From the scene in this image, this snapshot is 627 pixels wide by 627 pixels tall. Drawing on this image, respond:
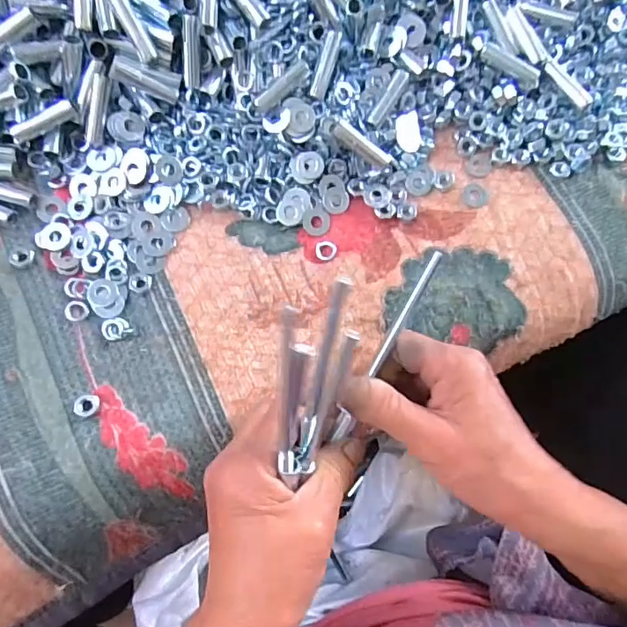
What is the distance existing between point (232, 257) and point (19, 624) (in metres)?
0.265

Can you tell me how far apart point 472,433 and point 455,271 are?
0.431ft

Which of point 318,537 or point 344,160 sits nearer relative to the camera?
point 318,537

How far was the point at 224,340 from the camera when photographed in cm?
32.0

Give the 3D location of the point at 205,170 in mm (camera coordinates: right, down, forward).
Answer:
(-73, -96, 337)

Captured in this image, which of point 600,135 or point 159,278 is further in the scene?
point 600,135

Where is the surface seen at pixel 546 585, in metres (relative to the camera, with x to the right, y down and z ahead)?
(0.149, 0.174, 0.320)

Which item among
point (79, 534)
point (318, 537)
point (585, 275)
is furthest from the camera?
point (585, 275)

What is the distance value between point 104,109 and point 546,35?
0.315 m

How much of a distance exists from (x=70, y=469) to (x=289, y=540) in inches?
5.63

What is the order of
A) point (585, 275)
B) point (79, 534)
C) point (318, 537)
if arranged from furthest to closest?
point (585, 275), point (79, 534), point (318, 537)

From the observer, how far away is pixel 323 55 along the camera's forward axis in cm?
32.9

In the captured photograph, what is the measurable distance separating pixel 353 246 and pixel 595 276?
170 millimetres

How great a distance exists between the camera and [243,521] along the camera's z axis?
236 millimetres

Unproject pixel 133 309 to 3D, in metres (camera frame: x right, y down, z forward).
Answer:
(-0.115, -0.003, 0.320)

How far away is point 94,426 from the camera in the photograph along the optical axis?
297 millimetres

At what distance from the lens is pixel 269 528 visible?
23.2cm

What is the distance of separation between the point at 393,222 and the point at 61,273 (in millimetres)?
223

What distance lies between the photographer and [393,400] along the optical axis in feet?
0.848

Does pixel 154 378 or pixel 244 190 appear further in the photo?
pixel 244 190

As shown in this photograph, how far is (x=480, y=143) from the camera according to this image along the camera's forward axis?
1.190ft

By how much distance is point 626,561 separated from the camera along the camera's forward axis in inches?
9.32

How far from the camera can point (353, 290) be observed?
33.6 centimetres
